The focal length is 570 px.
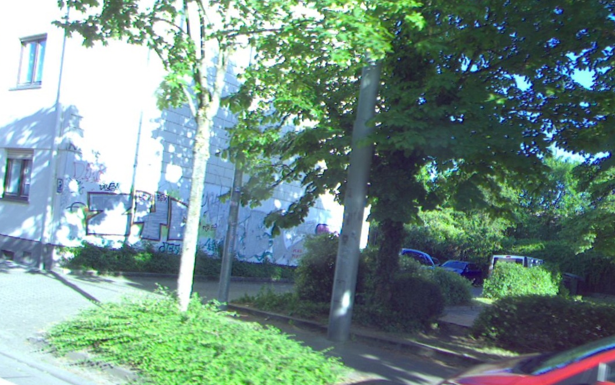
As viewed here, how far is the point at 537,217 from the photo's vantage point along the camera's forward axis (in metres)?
62.7

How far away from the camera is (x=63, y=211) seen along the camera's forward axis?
14.0 metres

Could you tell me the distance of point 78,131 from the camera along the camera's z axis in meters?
14.2

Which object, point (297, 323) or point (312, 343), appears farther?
point (297, 323)

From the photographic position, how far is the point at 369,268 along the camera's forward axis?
11427 mm

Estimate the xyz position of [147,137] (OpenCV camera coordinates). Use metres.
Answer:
(-4.07, -1.32, 15.62)

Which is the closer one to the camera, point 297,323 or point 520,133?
point 520,133

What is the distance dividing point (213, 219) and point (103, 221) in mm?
3460

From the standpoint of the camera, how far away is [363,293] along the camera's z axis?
10.4 m

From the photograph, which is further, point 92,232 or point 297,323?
point 92,232

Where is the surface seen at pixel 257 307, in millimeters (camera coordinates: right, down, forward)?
(-858, 1935, 9965)

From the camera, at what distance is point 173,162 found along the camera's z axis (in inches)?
639

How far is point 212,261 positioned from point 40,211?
15.2 feet

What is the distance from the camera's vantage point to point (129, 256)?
1503cm

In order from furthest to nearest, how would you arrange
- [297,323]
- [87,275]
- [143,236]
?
1. [143,236]
2. [87,275]
3. [297,323]

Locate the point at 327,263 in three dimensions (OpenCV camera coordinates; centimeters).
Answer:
(41, 133, 1104)

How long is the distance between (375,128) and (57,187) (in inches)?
349

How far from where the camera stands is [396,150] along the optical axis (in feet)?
26.6

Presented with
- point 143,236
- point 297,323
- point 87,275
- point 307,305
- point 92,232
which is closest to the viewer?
point 297,323

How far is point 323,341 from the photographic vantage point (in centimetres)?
800

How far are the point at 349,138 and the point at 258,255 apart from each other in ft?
34.9

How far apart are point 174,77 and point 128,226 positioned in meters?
9.28

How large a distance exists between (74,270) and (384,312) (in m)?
7.83
